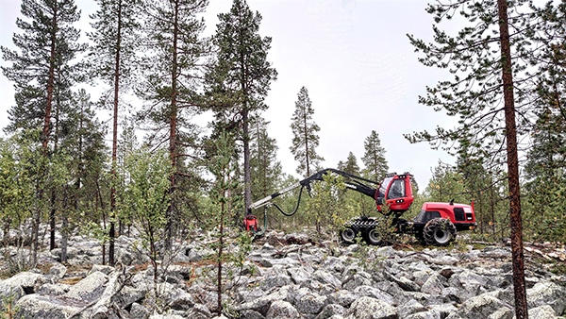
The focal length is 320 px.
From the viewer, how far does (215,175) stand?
223 inches

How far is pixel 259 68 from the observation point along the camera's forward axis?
1997cm

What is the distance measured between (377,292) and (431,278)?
1.62 meters

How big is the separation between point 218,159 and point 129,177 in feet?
6.78

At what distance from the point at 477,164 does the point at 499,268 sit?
471 centimetres

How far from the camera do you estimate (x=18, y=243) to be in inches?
364

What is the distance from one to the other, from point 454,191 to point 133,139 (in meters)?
24.0

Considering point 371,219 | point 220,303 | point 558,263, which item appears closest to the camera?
point 220,303

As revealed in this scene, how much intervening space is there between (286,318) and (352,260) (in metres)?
5.40

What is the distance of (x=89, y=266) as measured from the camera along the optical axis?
12.7 m

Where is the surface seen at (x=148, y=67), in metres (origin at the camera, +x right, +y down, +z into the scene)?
(-5.32, -3.64, 12.65)

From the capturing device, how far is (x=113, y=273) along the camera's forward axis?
7125 millimetres

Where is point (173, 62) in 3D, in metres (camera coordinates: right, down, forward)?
(-4.32, -3.81, 12.58)

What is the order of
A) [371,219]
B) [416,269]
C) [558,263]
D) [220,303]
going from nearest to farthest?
[220,303] < [558,263] < [416,269] < [371,219]

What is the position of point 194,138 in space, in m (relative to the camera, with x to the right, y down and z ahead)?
(-4.02, -0.97, 14.58)

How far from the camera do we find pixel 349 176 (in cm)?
1638

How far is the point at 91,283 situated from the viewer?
625 centimetres

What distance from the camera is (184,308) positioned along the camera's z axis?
5957 mm

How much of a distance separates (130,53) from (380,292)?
1259 centimetres

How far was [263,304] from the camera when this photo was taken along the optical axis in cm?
591

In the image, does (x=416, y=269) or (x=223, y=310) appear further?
(x=416, y=269)

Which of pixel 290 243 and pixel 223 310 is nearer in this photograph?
pixel 223 310
